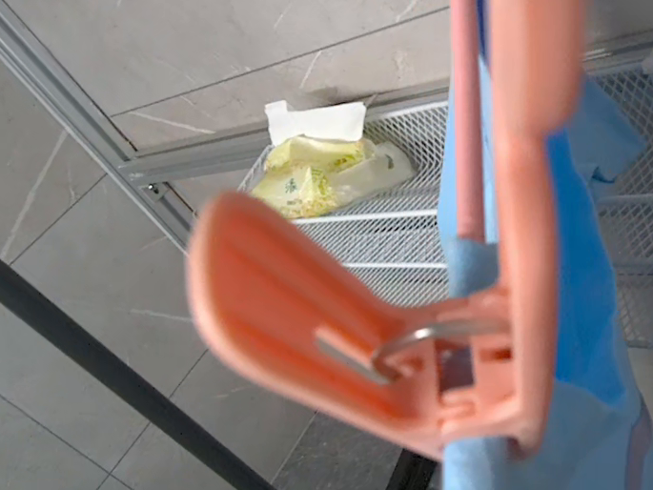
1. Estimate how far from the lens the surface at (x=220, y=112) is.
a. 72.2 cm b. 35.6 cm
a.
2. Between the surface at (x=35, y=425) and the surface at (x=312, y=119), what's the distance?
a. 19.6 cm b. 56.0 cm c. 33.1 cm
b.
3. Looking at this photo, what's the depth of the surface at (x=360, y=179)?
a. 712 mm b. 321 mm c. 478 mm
c.
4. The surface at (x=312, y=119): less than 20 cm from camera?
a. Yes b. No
b.
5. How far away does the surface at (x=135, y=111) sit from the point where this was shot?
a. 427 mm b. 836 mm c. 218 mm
b.
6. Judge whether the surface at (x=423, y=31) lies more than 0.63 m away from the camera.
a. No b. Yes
a.
